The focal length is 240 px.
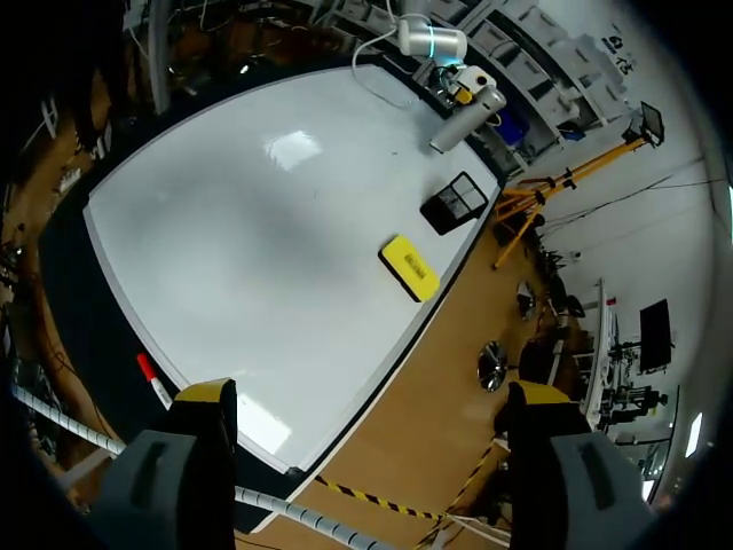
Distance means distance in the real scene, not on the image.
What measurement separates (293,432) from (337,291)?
0.696ft

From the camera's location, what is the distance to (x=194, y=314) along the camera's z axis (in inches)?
9.77

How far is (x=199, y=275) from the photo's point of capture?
0.859 feet

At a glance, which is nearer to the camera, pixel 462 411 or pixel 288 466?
pixel 288 466

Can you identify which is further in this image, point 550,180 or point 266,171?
point 550,180

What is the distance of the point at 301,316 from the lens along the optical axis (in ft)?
1.03

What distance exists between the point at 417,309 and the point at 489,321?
58.14 inches

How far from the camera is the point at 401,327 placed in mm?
377

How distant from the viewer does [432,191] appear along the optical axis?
0.49 metres

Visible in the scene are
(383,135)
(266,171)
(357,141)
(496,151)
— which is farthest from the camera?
(496,151)

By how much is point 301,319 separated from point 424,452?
1.34 m

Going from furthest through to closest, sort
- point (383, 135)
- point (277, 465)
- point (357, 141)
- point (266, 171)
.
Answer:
1. point (383, 135)
2. point (357, 141)
3. point (266, 171)
4. point (277, 465)

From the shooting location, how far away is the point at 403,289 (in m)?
0.40

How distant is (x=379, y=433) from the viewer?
108.1cm

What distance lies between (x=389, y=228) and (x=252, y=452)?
1.356 ft

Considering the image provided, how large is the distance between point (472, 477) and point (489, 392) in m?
0.71

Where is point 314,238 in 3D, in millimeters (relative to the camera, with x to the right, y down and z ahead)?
(-86, -62, 348)

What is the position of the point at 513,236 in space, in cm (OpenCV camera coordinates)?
(136.1, -42.4, 202.4)

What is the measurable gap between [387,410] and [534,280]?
198.0cm

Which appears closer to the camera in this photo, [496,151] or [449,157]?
[449,157]

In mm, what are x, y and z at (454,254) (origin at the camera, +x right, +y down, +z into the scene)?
(165, -52, 469)

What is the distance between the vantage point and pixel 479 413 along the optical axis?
4.581 feet

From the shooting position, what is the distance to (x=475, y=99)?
311mm
